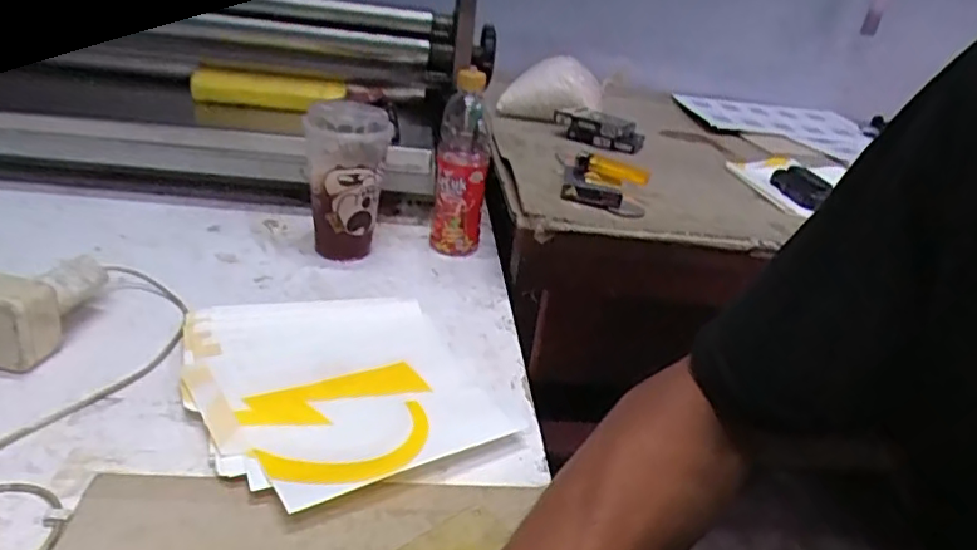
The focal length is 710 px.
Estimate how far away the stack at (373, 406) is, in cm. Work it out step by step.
Edge pixels: (203, 422), (522, 422)
Real size ≈ 23.9 cm
Apparent size = 522 - 203 = 319 px
Depth = focal length · real size / apparent size = 710 · 23.9 / 319 = 53.2 cm
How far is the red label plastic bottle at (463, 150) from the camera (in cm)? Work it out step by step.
Edge pixels: (470, 66), (454, 257)
Real size ≈ 20.3 cm
Apparent size = √((470 - 454)² + (257 - 66)²) = 192 px
Depth = focal length · real size / apparent size = 710 · 20.3 / 192 = 75.1 cm
